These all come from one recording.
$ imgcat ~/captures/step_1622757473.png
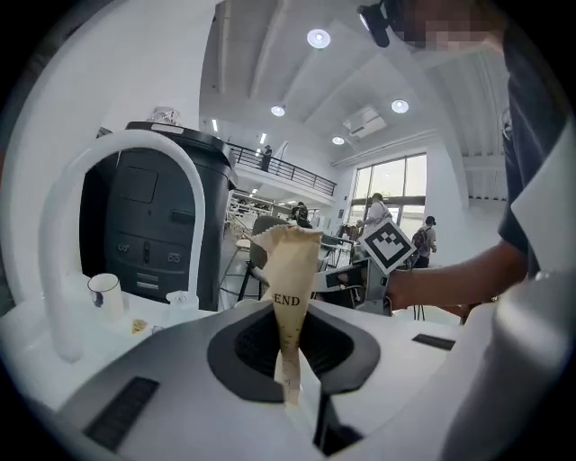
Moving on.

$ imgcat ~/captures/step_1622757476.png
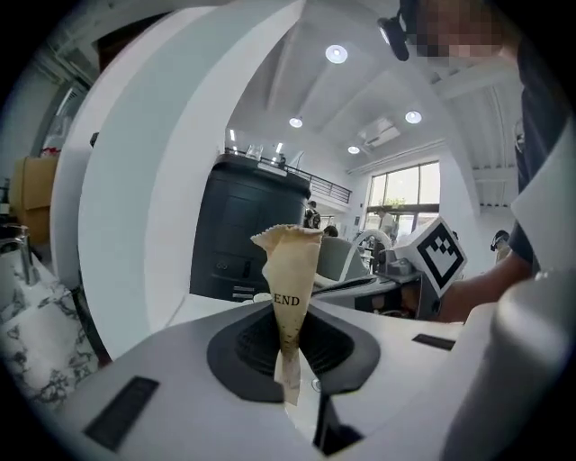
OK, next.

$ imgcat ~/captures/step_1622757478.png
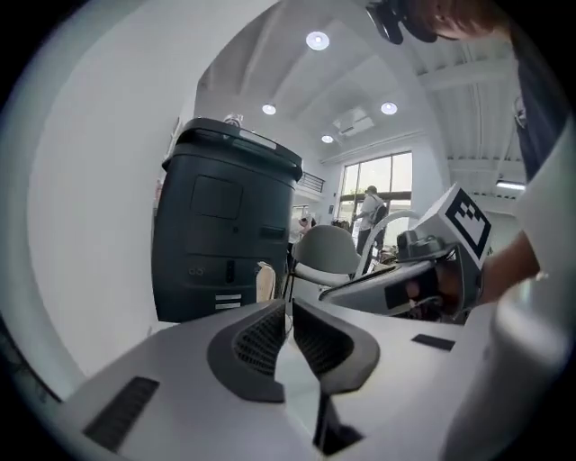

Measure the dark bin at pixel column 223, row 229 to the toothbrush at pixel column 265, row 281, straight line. approximately 0.31 m
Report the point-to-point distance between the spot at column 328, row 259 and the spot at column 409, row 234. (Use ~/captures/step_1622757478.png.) approximately 0.67 m
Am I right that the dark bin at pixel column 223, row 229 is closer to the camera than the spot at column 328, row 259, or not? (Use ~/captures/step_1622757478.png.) yep
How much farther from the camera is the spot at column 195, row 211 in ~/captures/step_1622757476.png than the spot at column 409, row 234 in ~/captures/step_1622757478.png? 0.22 m
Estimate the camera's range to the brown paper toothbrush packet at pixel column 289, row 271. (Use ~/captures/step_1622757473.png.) approximately 0.08 m
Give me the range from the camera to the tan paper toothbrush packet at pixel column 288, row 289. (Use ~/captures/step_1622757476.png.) approximately 0.07 m
